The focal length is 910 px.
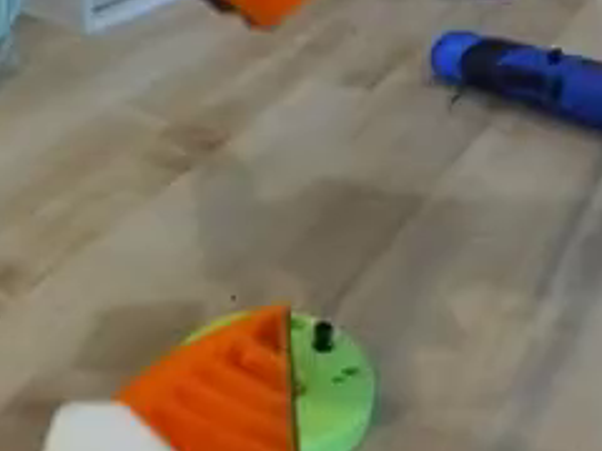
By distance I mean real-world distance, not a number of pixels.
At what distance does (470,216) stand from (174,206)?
17.6 cm

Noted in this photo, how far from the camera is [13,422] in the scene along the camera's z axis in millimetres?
382

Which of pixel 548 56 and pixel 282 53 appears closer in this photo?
pixel 548 56

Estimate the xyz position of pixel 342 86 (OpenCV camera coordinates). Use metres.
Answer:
(0.031, -0.103, 0.688)

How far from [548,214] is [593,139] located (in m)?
0.118

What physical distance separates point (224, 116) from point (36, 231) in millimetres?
180

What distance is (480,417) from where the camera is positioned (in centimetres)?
40.5

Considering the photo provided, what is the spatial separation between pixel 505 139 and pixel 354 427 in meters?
0.323

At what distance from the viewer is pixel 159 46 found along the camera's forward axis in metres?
0.725

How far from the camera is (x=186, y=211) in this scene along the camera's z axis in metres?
0.530

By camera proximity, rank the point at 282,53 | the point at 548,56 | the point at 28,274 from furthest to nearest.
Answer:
the point at 282,53 > the point at 548,56 > the point at 28,274

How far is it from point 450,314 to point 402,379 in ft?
0.195

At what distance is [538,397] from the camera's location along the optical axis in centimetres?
41.9

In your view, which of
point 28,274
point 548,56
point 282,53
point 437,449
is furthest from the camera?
point 282,53

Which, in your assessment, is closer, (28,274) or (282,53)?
(28,274)

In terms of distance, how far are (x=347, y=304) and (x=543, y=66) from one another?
0.938ft

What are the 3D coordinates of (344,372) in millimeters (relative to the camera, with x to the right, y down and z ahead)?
(19, 64, 395)

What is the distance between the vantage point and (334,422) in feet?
1.214

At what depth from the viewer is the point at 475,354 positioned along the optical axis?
44.1 centimetres

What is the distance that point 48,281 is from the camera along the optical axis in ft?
1.521

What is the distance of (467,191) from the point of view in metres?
0.573

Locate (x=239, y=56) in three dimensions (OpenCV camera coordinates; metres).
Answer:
(-0.048, -0.131, 0.723)
